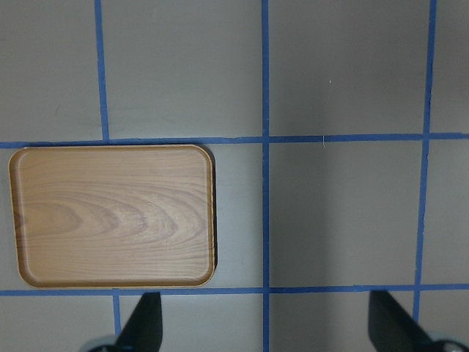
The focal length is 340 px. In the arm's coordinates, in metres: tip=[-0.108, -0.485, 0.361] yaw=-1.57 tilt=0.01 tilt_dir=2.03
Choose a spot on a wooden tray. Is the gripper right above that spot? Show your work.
Wooden tray: at (110, 216)
Where the gripper would land: (247, 187)
Error right in the image ≈ -0.214 m
Error up in the image ≈ -0.042 m
Image right, in the arm's axes = (cos(yaw), sin(yaw)) = (cos(-1.57), sin(-1.57)) = (0.001, -1.000)
Image up, in the arm's axes = (-sin(yaw), cos(yaw)) = (1.000, 0.001)
Move = error right * image right + error up * image up = -0.214 * (0.001, -1.000) + (-0.042) * (1.000, 0.001) = (-0.042, 0.214) m
New position = tip + move = (-0.108, -0.485) + (-0.042, 0.214) = (-0.150, -0.271) m
Length of the move = sqrt((-0.042)^2 + 0.214^2) = 0.218 m
Lined up (within 0.02 m)? 0.218 >= 0.02, so no
